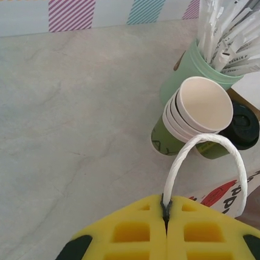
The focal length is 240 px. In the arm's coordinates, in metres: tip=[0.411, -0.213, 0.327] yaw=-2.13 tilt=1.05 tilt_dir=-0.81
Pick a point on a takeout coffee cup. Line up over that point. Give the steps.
Takeout coffee cup: pixel (196, 103)
Going straight down, the gripper lands at: (80, 248)
Offset right in the picture: about 0.127 m
Offset up in the picture: about 0.197 m
Picture right, in the arm's axes = (cos(yaw), sin(yaw)) = (cos(-2.13), sin(-2.13)) = (-0.531, -0.848)
Picture up, in the arm's axes = (-sin(yaw), cos(yaw)) = (0.848, -0.531)
Move = offset right * picture right + offset up * picture up = 0.127 * (-0.531, -0.848) + 0.197 * (0.848, -0.531) = (0.100, -0.212) m
New position = tip + move = (0.411, -0.213) + (0.100, -0.212) = (0.511, -0.425) m
Distance to move = sqrt(0.100^2 + (-0.212)^2) = 0.234 m
Lined up already (within 0.02 m)? 0.234 >= 0.02, so no
